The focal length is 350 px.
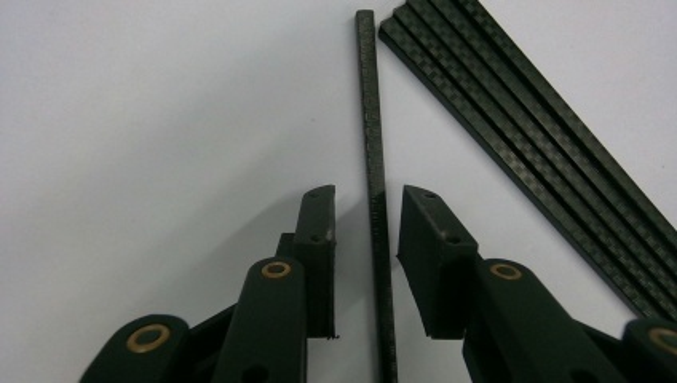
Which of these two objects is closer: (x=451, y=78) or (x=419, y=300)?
(x=419, y=300)

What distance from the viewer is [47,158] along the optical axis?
0.112m

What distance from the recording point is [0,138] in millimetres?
111

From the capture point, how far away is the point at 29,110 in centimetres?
11.2

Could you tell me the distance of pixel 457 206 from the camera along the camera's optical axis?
0.119 meters

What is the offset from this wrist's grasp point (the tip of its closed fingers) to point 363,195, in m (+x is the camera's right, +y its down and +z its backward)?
(-0.001, -0.006, -0.004)

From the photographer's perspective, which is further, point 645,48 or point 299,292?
point 645,48

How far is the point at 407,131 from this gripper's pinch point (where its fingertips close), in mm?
32

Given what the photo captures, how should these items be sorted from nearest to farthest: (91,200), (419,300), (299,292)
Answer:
(299,292)
(419,300)
(91,200)

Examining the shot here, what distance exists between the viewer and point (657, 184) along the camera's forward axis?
0.406ft

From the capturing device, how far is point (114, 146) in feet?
0.371

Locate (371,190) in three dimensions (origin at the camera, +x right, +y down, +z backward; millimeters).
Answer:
(11, 0, -116)

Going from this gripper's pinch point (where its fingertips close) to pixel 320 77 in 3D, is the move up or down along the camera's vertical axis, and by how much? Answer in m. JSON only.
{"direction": "up", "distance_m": 0.046}

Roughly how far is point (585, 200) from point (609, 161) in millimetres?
16

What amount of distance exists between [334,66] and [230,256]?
0.073 meters

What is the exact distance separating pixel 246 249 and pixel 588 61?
138mm

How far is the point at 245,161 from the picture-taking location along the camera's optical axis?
0.378 feet

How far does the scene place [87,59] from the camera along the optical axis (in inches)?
4.49

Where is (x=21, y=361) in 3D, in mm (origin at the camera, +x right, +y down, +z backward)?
(-100, 53, -108)

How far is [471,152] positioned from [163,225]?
10.7 cm

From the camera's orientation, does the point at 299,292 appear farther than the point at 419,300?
No

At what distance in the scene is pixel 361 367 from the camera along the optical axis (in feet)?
0.377

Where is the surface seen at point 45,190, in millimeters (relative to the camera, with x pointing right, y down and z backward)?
(-95, 0, -111)

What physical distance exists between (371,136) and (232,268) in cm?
6.3

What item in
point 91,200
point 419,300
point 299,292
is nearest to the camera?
point 299,292

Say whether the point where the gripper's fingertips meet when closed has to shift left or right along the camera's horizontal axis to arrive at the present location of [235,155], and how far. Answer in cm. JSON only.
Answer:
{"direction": "left", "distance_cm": 4.4}

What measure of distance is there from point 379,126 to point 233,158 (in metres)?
0.050
